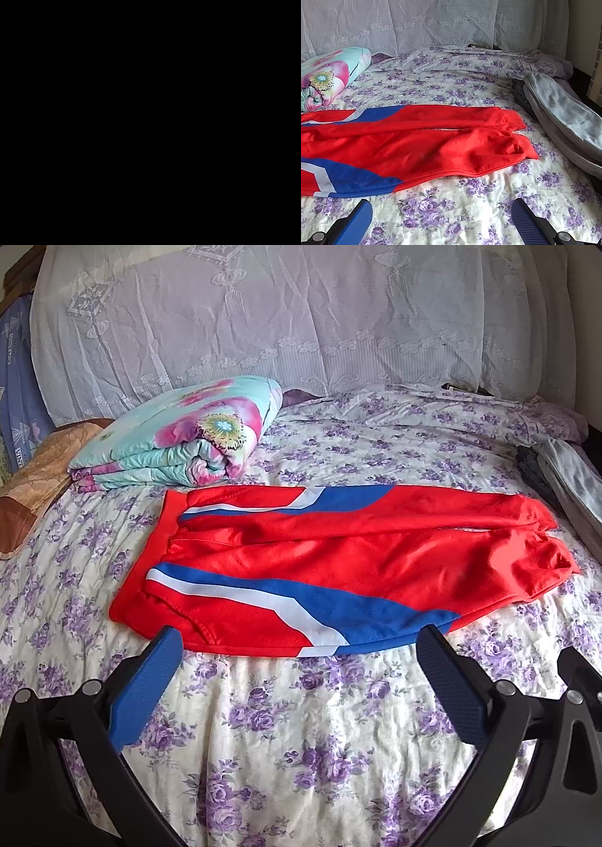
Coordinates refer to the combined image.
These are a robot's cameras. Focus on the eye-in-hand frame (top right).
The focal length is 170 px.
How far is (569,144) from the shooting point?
1.163 feet

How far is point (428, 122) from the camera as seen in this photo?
38.2 cm

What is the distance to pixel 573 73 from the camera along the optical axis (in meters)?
0.723

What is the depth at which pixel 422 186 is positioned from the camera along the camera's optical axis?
0.837 feet

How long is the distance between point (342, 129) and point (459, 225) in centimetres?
31.2

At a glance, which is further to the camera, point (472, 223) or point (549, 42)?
point (549, 42)

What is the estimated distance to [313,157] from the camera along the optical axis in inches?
10.70

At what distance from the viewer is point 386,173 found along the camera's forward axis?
27.1 cm

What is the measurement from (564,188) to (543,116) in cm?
22.9

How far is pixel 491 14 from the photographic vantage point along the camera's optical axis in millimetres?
654

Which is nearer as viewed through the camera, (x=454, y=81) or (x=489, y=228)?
(x=489, y=228)

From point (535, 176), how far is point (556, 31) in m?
0.847

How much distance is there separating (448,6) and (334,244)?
82.6 centimetres

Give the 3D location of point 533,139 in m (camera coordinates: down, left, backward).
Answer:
(0.036, -0.212, -0.407)

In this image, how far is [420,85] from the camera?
0.638 meters

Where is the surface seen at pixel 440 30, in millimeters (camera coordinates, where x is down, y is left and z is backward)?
(-420, 45, -709)
